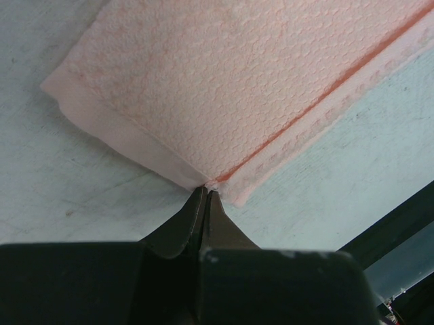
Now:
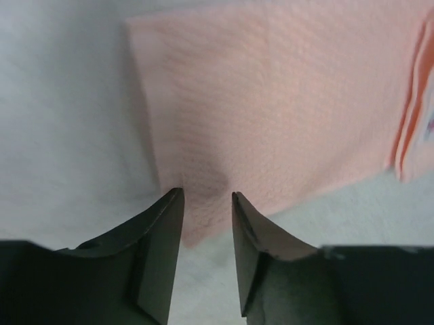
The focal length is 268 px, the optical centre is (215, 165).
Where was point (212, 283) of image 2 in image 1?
[252, 79]
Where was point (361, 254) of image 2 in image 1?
on the gripper
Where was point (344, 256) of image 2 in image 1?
on the gripper
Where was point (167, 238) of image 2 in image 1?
on the gripper
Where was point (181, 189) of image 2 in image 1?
moved
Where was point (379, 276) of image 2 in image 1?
on the gripper
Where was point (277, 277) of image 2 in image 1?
on the gripper
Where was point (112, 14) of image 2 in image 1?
out of view
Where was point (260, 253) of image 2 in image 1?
on the gripper
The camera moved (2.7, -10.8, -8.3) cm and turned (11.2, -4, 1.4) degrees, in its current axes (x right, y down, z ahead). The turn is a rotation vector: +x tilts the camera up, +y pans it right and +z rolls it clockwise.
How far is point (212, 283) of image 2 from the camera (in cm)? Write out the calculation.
In image 1: (252, 79)
Lens distortion: small
With the camera's turn undone = (252, 79) rotated by (-11.2, 4, -1.4) degrees = (268, 132)
Disparity in y = 132 - 283 = -151 px
Pixels from centre = 132 - 165 = -33 px
Depth = (focal length * move down - pixels from centre * move ahead) / disparity = (268 * (-10.8) - (-33) * (-8.3)) / (-151) = (-2894.4 - 273.9) / (-151) = -3168.3 / (-151) = 21.0 cm
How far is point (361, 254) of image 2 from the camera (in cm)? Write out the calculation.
In image 1: it moves with the camera, so can't triangulate
Depth ~ 3.3 cm
